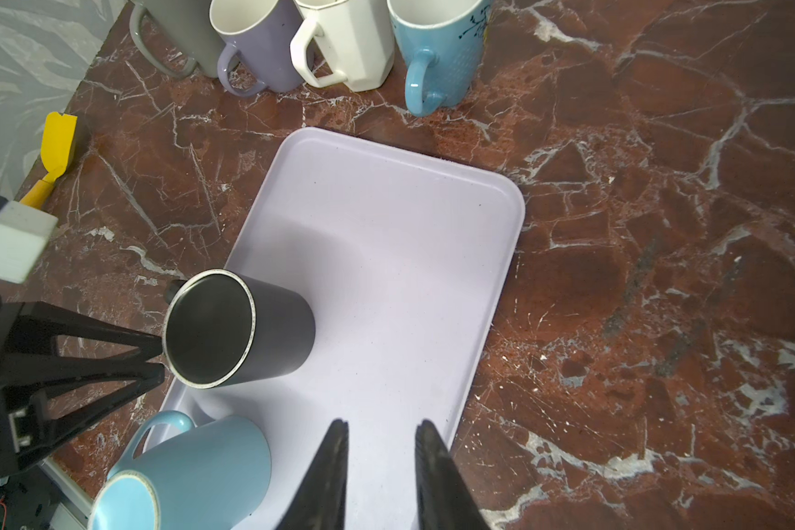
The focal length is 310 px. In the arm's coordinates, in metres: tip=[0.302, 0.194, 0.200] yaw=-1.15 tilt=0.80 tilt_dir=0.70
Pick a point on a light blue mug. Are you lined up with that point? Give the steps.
Light blue mug: at (196, 461)
Where the gripper would land if lowered straight down: (432, 382)
Gap right in the picture ≈ -0.168 m
Gap up in the picture ≈ -0.047 m
Picture right, in the arm's axes = (cos(yaw), sin(yaw)) = (cos(-1.15), sin(-1.15)) = (0.408, -0.913)
Picture up, in the arm's axes = (-sin(yaw), cos(yaw)) = (0.913, 0.408)
Move = gap right * picture right + gap up * picture up = -0.168 * (0.408, -0.913) + (-0.047) * (0.913, 0.408) = (-0.111, 0.134) m
New position = tip + move = (0.302, 0.194) + (-0.111, 0.134) = (0.191, 0.328) m
Length of the move = sqrt((-0.111)^2 + 0.134^2) = 0.174 m
Lined up (within 0.02 m)? 0.174 >= 0.02, so no
